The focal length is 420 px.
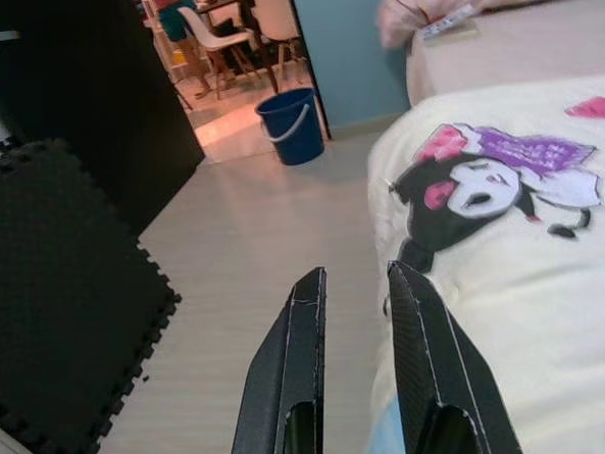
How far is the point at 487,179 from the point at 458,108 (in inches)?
5.12

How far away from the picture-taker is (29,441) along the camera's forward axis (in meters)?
0.856

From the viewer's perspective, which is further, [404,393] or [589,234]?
[589,234]

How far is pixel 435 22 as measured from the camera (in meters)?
1.571

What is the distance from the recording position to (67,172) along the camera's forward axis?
1.006 m

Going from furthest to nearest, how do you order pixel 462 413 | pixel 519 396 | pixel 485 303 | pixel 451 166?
pixel 451 166, pixel 485 303, pixel 519 396, pixel 462 413

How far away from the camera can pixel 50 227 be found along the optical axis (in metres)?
0.948

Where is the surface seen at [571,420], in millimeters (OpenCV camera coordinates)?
(151, 109, 232)

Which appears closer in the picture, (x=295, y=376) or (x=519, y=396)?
(x=295, y=376)

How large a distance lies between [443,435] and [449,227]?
1.211ft

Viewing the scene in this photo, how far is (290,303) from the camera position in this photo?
91 mm

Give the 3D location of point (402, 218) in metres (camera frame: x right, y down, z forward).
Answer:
(0.120, -0.010, 0.501)

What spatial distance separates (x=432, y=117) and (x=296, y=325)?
1.742 ft

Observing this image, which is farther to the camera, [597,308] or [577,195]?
[577,195]

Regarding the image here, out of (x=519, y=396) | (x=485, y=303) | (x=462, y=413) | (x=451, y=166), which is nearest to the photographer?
(x=462, y=413)

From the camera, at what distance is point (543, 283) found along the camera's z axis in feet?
1.050

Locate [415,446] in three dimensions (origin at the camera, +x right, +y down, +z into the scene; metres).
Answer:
(0.020, 0.040, 0.075)

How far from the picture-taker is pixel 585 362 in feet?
0.837

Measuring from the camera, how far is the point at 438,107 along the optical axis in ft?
1.834

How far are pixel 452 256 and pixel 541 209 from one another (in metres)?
0.091

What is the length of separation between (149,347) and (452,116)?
1019mm

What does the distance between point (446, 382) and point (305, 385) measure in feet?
0.079

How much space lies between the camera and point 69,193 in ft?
3.292
